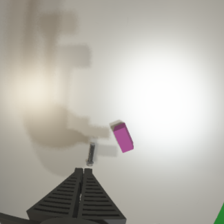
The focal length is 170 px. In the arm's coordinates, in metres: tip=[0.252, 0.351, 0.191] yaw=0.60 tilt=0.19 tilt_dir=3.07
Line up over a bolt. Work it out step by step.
Bolt: at (91, 156)
Where the gripper would land: (98, 140)
Error right in the image ≈ -0.010 m
Error up in the image ≈ -0.026 m
Image right, in the arm's axes = (cos(yaw), sin(yaw)) = (cos(0.60), sin(0.60)) = (0.825, 0.565)
Image up, in the arm's axes = (-sin(yaw), cos(yaw)) = (-0.565, 0.825)
Move = error right * image right + error up * image up = -0.010 * (0.825, 0.565) + (-0.026) * (-0.565, 0.825) = (0.006, -0.027) m
Target = tip + move = (0.252, 0.351) + (0.006, -0.027) = (0.258, 0.324) m
Length of the move = sqrt(0.006^2 + (-0.027)^2) = 0.028 m
Lined up already (within 0.02 m)? 0.028 >= 0.02, so no
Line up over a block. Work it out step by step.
Block: at (123, 138)
Where the gripper would land: (98, 140)
Error right in the image ≈ 0.040 m
Error up in the image ≈ 0.018 m
Image right, in the arm's axes = (cos(yaw), sin(yaw)) = (cos(0.60), sin(0.60)) = (0.825, 0.565)
Image up, in the arm's axes = (-sin(yaw), cos(yaw)) = (-0.565, 0.825)
Move = error right * image right + error up * image up = 0.040 * (0.825, 0.565) + 0.018 * (-0.565, 0.825) = (0.023, 0.037) m
Target = tip + move = (0.252, 0.351) + (0.023, 0.037) = (0.275, 0.388) m
Length of the move = sqrt(0.023^2 + 0.037^2) = 0.044 m
Lined up already (within 0.02 m)? 0.044 >= 0.02, so no
